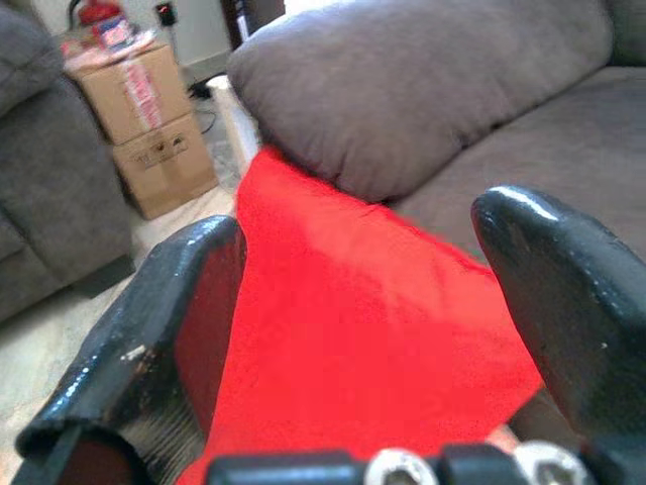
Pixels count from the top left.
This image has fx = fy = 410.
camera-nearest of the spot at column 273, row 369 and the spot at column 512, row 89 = the spot at column 273, row 369
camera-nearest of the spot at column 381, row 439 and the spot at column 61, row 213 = the spot at column 381, row 439
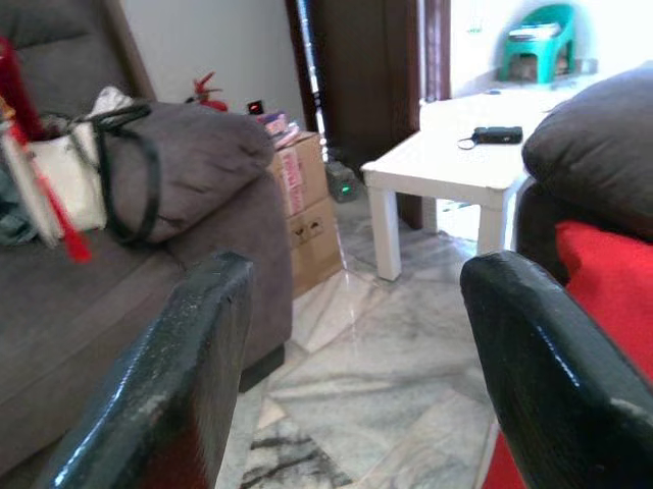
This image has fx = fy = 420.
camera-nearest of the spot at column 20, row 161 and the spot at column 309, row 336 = the spot at column 20, row 161
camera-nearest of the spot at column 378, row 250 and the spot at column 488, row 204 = the spot at column 488, row 204
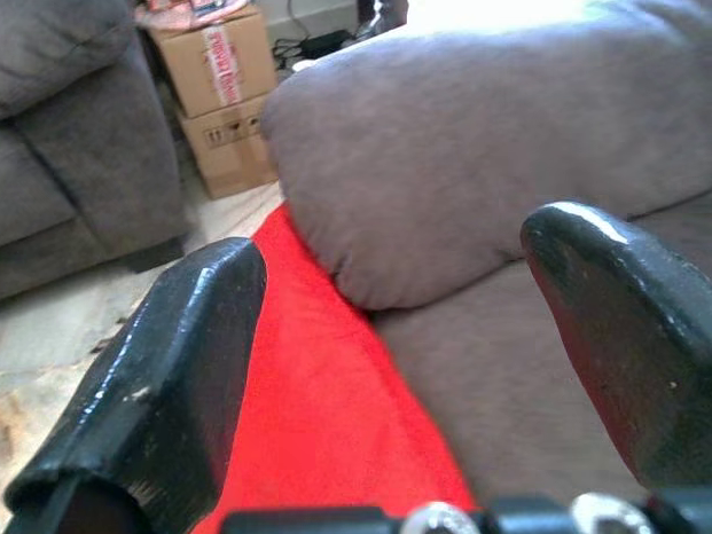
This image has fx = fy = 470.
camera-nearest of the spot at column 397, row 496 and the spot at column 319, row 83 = the spot at column 397, row 496
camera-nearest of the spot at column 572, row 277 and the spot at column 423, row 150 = the spot at column 572, row 277
